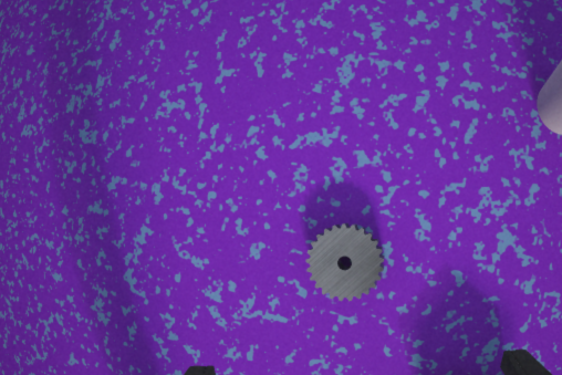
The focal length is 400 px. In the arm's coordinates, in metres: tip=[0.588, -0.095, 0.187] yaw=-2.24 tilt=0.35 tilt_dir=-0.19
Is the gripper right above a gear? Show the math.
Gear: at (340, 273)
Spot straight below the gripper: (381, 277)
Error right in the picture ≈ -0.028 m
Error up in the picture ≈ 0.006 m
Picture right, in the arm's axes = (cos(yaw), sin(yaw)) = (cos(-2.24), sin(-2.24)) = (-0.620, -0.784)
Picture up, in the arm's axes = (-sin(yaw), cos(yaw)) = (0.784, -0.620)
Move = error right × picture right + error up × picture up = -0.028 × (-0.620, -0.784) + 0.006 × (0.784, -0.620) = (0.022, 0.018) m
Goal = tip + move = (0.588, -0.095) + (0.022, 0.018) = (0.610, -0.077) m
Distance to move = √(0.022² + 0.018²) = 0.028 m
Lined up (within 0.02 m)? 0.028 ≥ 0.02, so no
